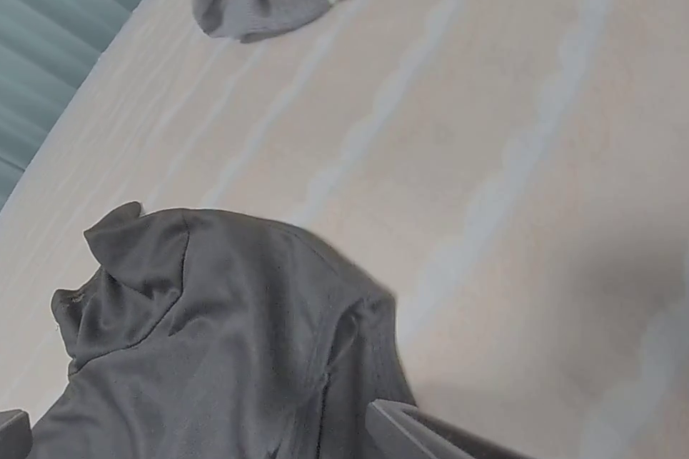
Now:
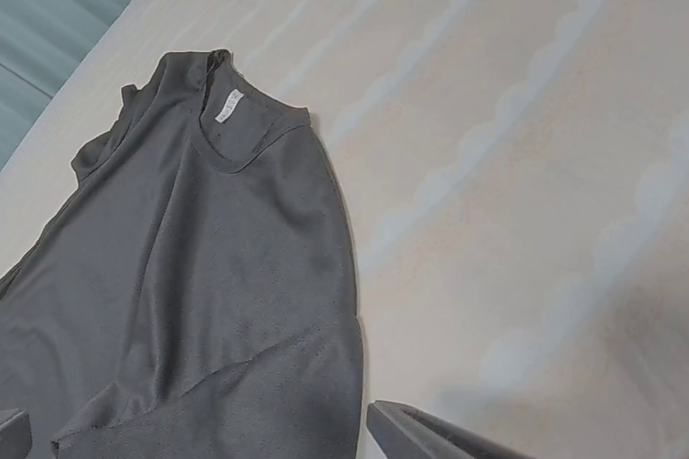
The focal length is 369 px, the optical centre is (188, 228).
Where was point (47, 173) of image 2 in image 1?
[14, 295]
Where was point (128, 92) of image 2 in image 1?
[102, 222]
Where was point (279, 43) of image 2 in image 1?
[376, 163]
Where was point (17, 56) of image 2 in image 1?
out of view
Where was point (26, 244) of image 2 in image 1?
out of view
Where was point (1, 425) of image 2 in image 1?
on the gripper
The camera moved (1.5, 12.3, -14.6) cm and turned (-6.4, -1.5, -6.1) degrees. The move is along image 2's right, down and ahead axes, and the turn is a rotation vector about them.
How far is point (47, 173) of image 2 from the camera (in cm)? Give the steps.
In image 1: (14, 295)
Lens distortion: too large to triangulate
Depth by eye ~ 70.5 cm
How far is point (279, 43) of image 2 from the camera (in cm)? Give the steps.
In image 1: (376, 163)
Lens distortion: too large to triangulate
Depth by eye ~ 29.8 cm
